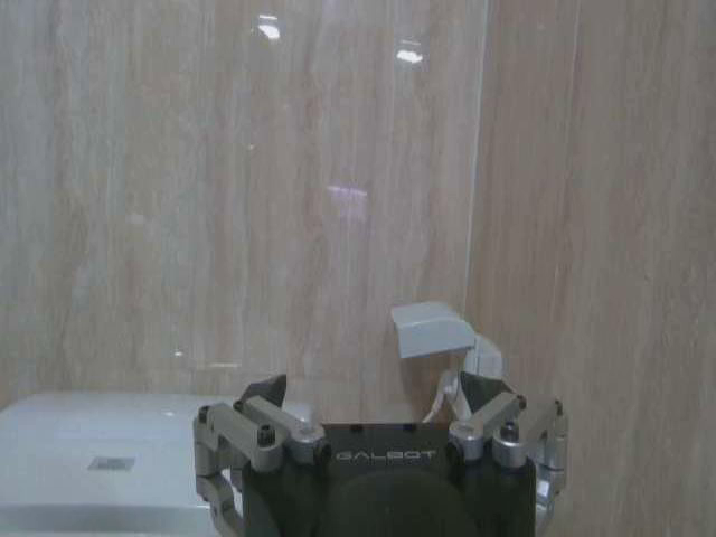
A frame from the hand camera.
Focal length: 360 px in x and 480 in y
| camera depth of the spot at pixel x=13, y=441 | 39.1 cm |
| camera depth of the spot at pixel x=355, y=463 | 12.4 cm |
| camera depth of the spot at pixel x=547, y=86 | 43.2 cm |
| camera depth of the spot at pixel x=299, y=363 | 61.9 cm |
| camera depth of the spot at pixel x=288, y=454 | 13.0 cm |
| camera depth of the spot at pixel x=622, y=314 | 30.2 cm |
